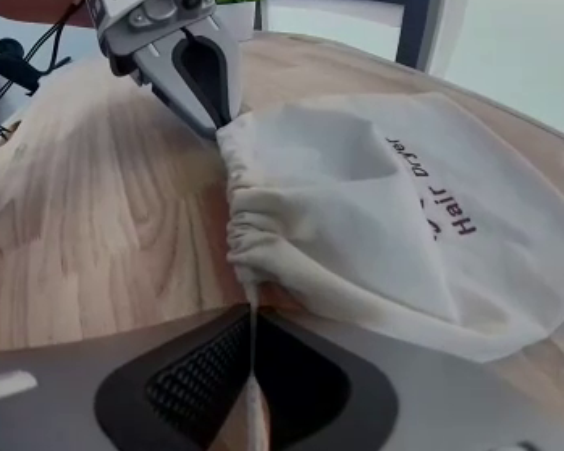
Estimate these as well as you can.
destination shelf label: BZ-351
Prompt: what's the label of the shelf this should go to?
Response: BZ-351

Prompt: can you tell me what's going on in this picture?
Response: a robot gripper at the top is at the gathered edge of a white cloth hair dryer bag on a wooden table, while the camera's own gripper holds its string in the foreground.

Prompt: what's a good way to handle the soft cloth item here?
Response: pinch the fabric gently

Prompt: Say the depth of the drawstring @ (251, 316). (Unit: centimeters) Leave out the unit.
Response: 10.8

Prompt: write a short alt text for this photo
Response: two grippers working with a white drawstring bag on a wood-grain table.

